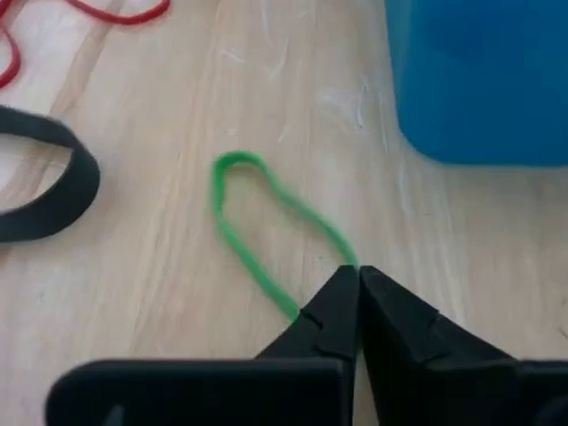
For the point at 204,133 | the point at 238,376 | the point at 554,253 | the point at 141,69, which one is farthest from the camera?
the point at 141,69

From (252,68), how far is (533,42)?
10.9 cm

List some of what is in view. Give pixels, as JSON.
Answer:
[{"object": "thin green band", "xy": [257, 225]}]

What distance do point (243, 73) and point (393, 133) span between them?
0.221 ft

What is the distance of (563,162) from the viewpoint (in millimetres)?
122

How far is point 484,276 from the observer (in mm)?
108

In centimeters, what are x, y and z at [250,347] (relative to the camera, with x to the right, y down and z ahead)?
(-0.9, 3.7, 10.6)

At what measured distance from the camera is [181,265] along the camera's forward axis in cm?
12.0

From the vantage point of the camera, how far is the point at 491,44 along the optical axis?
8.2cm

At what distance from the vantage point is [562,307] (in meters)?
0.10

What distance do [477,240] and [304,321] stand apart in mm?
72

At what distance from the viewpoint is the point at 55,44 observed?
0.18 meters

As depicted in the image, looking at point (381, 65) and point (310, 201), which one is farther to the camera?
point (381, 65)

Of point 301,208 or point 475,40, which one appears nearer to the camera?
point 475,40

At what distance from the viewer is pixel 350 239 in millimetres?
119

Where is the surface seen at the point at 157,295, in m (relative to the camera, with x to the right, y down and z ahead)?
(-0.037, 0.024, 0.116)

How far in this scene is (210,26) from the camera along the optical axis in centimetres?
17.9

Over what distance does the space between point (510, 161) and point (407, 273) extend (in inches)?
2.18
